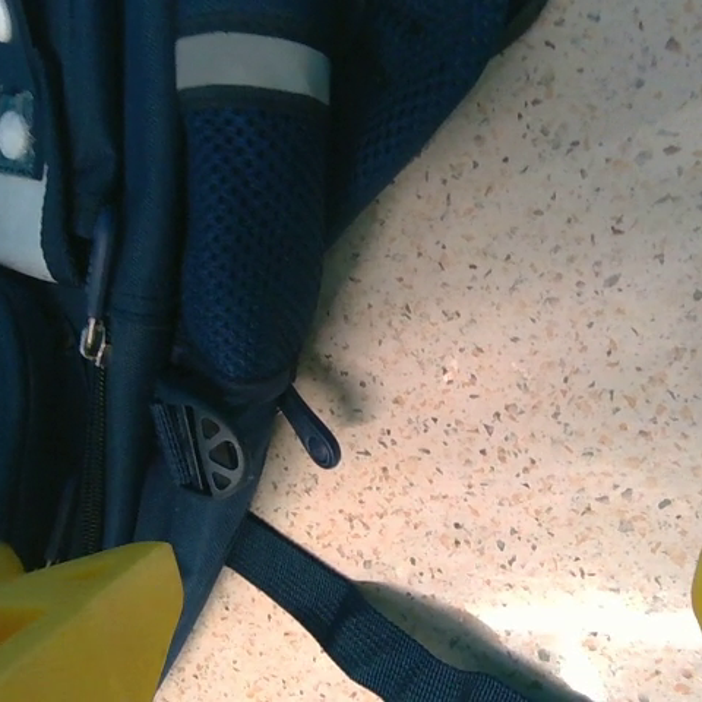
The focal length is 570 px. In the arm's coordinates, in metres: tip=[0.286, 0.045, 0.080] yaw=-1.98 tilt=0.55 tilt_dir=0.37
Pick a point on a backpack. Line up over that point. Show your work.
Backpack: at (165, 157)
Going straight down, the gripper lands at: (536, 457)
Offset right in the image ≈ -0.086 m
Offset up in the image ≈ 0.082 m
Image right, in the arm's axes = (cos(yaw), sin(yaw)) = (cos(-1.98), sin(-1.98)) = (-0.398, -0.917)
Image up, in the arm's axes = (-sin(yaw), cos(yaw)) = (0.917, -0.398)
Move = offset right × image right + offset up × image up = -0.086 × (-0.398, -0.917) + 0.082 × (0.917, -0.398) = (0.109, 0.046) m
New position = tip + move = (0.286, 0.045) + (0.109, 0.046) = (0.395, 0.091) m
Distance to move = √(0.109² + 0.046²) = 0.118 m
Lined up already (within 0.02 m)? 0.118 ≥ 0.02, so no
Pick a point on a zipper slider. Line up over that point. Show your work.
Zipper slider: at (94, 340)
Going straight down, the gripper lands at: (536, 457)
Offset right in the image ≈ -0.126 m
Offset up in the image ≈ 0.034 m
Image right, in the arm's axes = (cos(yaw), sin(yaw)) = (cos(-1.98), sin(-1.98)) = (-0.398, -0.917)
Image up, in the arm's axes = (-sin(yaw), cos(yaw)) = (0.917, -0.398)
Move = offset right × image right + offset up × image up = -0.126 × (-0.398, -0.917) + 0.034 × (0.917, -0.398) = (0.081, 0.102) m
New position = tip + move = (0.286, 0.045) + (0.081, 0.102) = (0.367, 0.147) m
Distance to move = √(0.081² + 0.102²) = 0.130 m
Lined up already (within 0.02 m)? 0.130 ≥ 0.02, so no
